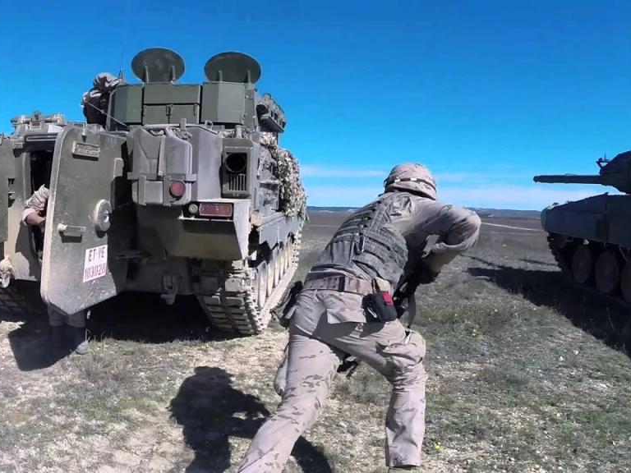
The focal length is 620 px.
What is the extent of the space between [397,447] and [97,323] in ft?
14.6

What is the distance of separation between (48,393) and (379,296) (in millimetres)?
2834

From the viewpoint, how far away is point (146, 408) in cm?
425

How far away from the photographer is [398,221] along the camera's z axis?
325 centimetres

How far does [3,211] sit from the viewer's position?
212 inches

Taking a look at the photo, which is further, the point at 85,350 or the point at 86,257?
the point at 85,350

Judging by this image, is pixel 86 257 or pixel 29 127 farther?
pixel 29 127

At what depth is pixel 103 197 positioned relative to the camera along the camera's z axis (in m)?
4.66

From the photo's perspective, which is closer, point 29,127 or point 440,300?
point 29,127

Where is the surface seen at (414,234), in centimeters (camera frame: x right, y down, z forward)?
(52, -1, 330)

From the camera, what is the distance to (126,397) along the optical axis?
439 cm

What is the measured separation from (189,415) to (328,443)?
3.31ft

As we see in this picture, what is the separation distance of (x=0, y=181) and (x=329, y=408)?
350 cm

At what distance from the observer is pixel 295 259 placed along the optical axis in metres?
10.9

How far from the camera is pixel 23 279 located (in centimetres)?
560

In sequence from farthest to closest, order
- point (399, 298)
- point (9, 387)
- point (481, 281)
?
point (481, 281) → point (9, 387) → point (399, 298)

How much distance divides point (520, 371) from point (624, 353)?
1.47 meters

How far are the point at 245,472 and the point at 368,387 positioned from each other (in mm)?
2428

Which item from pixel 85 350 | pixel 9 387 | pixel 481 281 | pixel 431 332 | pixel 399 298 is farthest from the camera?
pixel 481 281

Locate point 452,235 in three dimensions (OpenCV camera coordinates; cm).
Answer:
(69, -1, 319)

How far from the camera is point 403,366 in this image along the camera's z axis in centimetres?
311

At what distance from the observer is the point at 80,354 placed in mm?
5366

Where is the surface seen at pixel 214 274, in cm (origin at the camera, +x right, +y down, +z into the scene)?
(-92, 34, 552)
